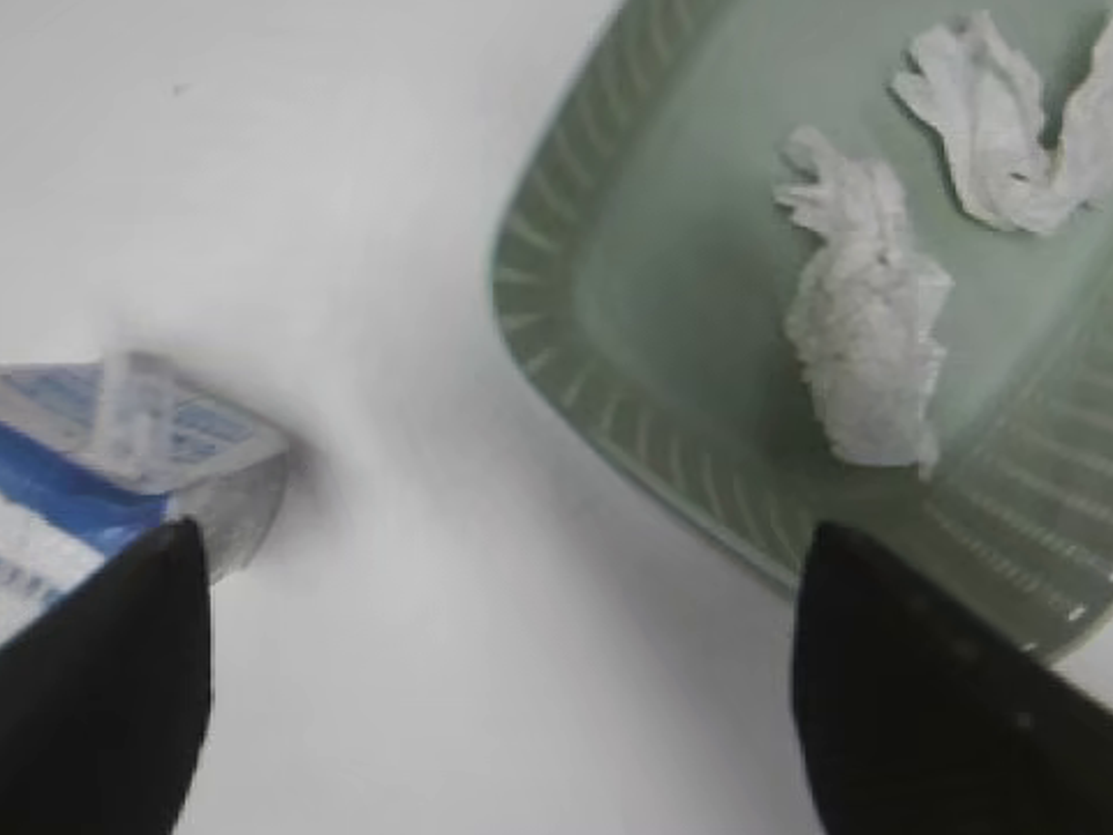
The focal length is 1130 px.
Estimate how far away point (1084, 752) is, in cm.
7.7
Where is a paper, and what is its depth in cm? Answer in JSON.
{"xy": [873, 297], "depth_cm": 31.5}
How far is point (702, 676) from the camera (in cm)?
32.5
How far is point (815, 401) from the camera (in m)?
0.323
